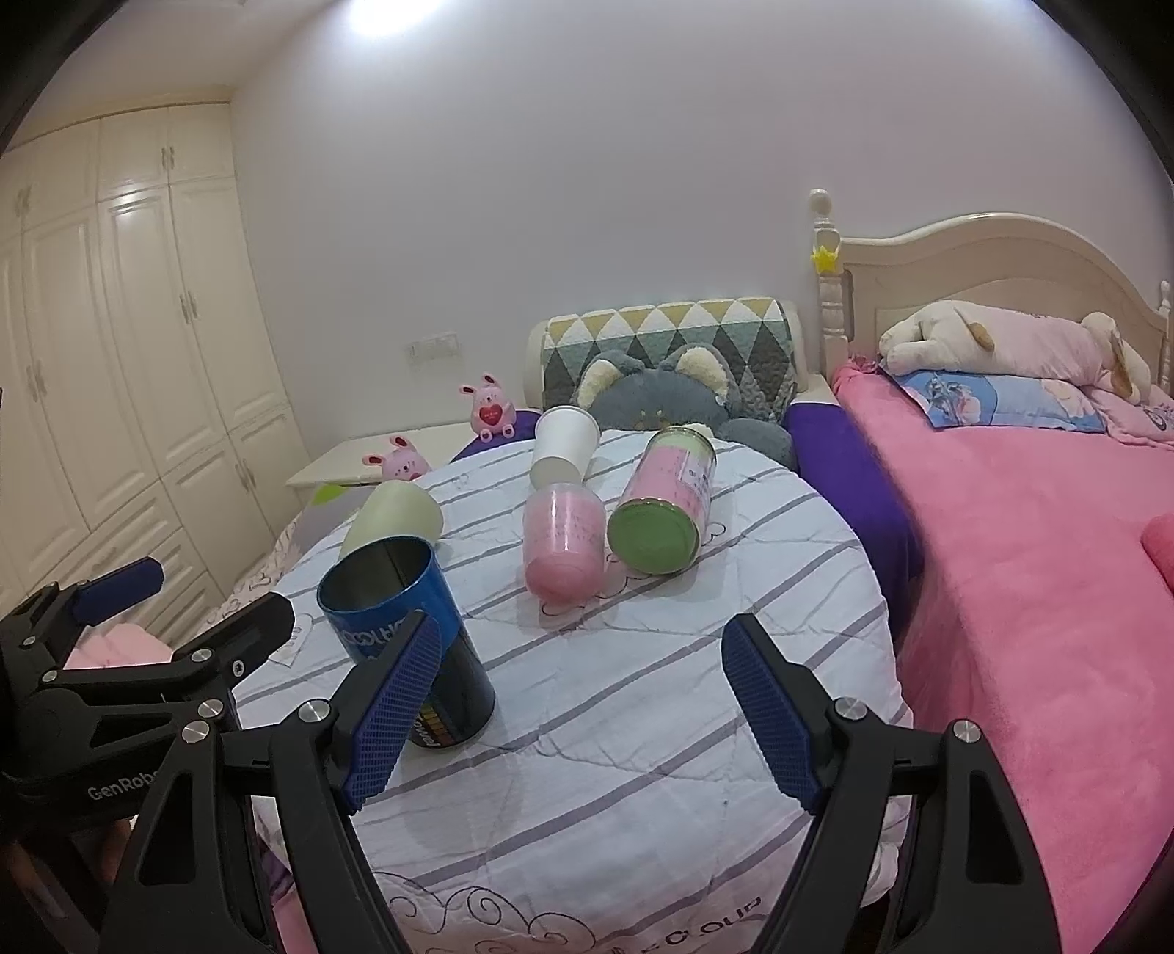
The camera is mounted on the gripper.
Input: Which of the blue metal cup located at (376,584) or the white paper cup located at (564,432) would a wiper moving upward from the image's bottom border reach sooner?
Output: The blue metal cup.
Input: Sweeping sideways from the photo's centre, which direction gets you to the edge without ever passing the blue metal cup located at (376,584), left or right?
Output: Right.
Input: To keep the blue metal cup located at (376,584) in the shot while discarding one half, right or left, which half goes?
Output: Right.
